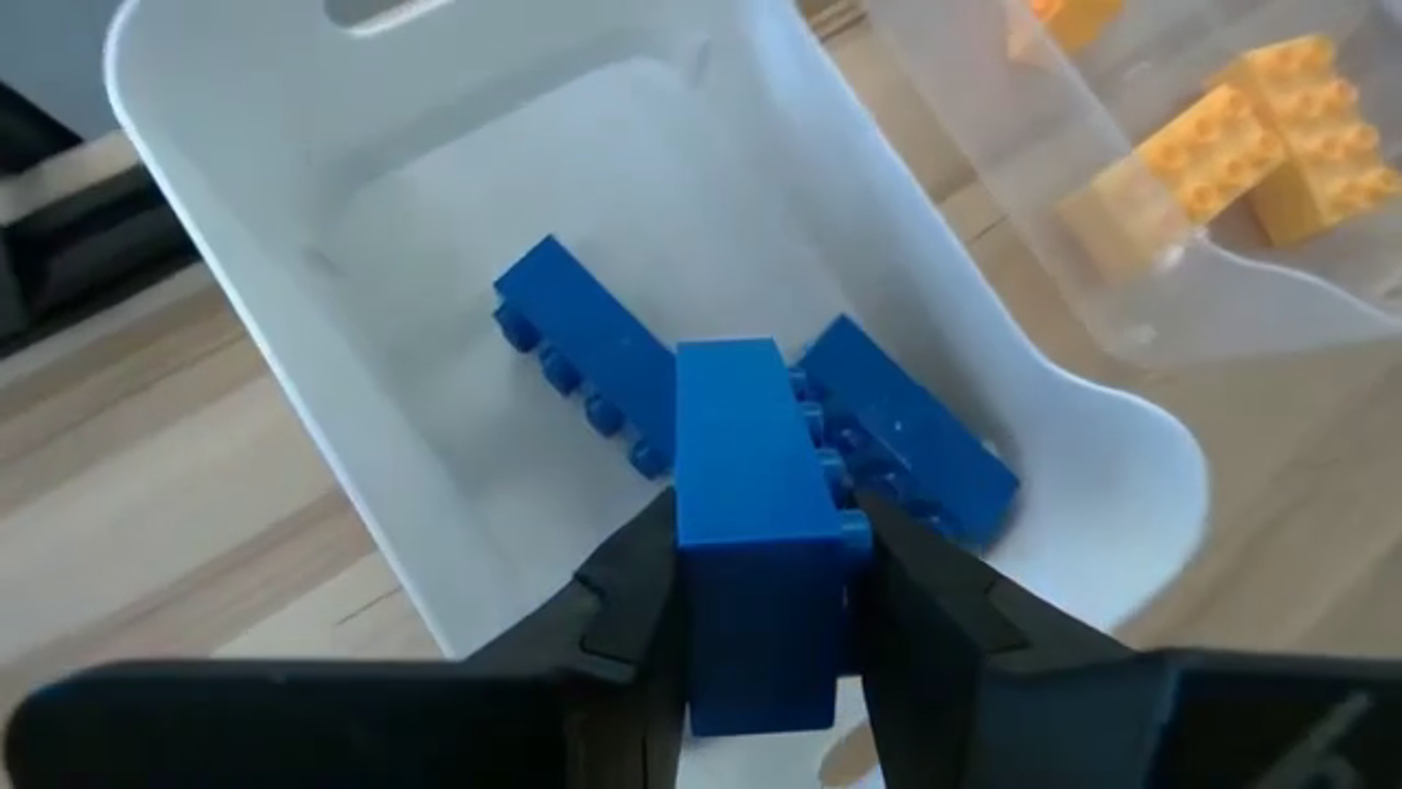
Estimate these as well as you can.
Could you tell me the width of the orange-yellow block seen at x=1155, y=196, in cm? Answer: 3.1
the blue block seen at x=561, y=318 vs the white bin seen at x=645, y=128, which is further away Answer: white bin
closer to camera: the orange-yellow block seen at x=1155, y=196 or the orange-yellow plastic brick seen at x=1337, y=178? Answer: orange-yellow block
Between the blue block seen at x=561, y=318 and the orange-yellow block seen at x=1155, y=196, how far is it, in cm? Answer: 15.2
